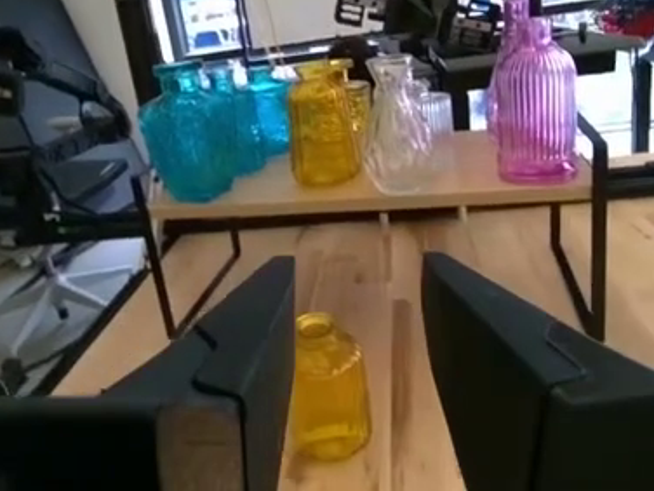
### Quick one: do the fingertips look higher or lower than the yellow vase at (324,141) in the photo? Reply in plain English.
In the photo, the fingertips appear lower than the yellow vase at (324,141).

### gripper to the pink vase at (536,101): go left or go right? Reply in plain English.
Relative to the end effector, the pink vase at (536,101) falls on the right.

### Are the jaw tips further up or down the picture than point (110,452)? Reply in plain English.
In the picture, the jaw tips appear further up.

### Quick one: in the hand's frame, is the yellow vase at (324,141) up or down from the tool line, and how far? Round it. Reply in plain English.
The up/down offset of the yellow vase at (324,141) from the tool axis, in the tool frame, is 4 inches down.

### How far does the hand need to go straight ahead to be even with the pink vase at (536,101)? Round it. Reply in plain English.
The approach-axis offset between the TCP and the pink vase at (536,101) is 14 inches.

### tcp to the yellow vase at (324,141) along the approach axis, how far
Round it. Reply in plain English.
The forward offset of the yellow vase at (324,141) from the gripper's fingertips along the tool axis is 15 inches.

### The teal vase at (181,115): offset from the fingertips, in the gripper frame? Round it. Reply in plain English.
The fingertips will meet the teal vase at (181,115) after a gripper-frame move of 5 inches left, 3 inches down and 16 inches forward.

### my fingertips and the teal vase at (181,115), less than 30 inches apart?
yep

